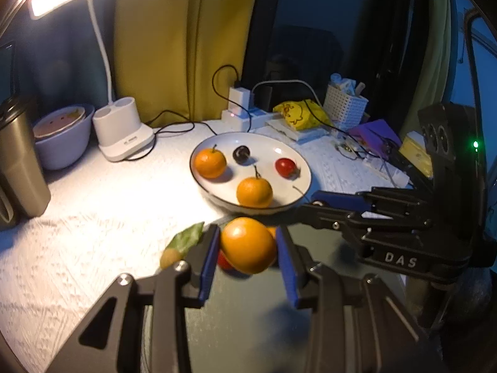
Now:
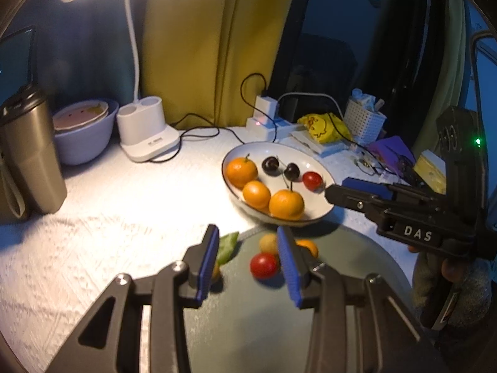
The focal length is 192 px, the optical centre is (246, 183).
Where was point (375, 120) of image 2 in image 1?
[356, 103]
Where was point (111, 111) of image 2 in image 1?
[88, 115]
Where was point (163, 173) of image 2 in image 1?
[137, 170]
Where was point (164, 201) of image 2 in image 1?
[137, 197]
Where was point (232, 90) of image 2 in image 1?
[204, 84]
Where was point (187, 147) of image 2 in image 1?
[161, 143]
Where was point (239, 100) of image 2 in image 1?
[212, 93]
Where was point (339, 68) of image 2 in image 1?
[318, 55]
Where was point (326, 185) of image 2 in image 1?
[301, 171]
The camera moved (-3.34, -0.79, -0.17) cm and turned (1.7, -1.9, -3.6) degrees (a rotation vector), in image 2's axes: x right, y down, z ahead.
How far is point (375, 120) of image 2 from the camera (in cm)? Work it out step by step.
In image 1: (356, 103)
Lens distortion: too large to triangulate
Depth by eye ~ 42.5 cm
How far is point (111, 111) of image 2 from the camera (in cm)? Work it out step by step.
In image 1: (88, 115)
Lens distortion: too large to triangulate
Depth by eye ~ 25.7 cm
